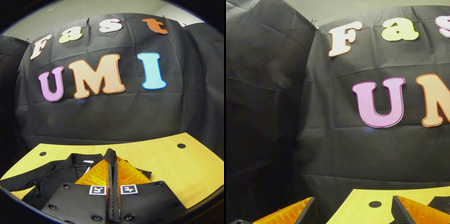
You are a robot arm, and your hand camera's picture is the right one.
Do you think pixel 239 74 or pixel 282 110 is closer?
pixel 239 74

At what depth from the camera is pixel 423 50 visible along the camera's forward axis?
66.6cm

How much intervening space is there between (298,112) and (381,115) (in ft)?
1.694

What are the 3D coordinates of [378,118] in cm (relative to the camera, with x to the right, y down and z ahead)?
(21.3, 3.6, 76.1)

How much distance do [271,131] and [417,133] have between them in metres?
0.711

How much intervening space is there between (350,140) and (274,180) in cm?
48.6

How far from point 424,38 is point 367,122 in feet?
2.216

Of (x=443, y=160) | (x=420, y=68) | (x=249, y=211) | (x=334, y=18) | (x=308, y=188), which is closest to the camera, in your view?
(x=249, y=211)

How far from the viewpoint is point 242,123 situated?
0.480 metres

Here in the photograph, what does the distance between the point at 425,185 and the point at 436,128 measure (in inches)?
14.08

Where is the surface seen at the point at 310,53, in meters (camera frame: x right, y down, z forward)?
(-0.212, -0.502, 1.023)

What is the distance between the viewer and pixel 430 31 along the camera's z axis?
2.094 ft

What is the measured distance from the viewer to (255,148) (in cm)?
54.1

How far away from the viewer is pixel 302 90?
0.977 m

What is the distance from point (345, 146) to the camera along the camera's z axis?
82.8 cm

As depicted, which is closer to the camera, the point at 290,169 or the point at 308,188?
the point at 290,169

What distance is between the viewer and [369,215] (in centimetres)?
36.8

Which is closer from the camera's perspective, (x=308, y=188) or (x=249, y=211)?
(x=249, y=211)

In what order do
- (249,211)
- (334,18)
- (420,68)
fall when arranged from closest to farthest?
(249,211) < (420,68) < (334,18)

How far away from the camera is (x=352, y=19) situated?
923 mm

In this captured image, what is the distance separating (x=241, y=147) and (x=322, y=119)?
0.554 metres

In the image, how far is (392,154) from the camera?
0.696 metres

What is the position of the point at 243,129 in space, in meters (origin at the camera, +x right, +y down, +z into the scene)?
(-0.366, 0.064, 0.488)
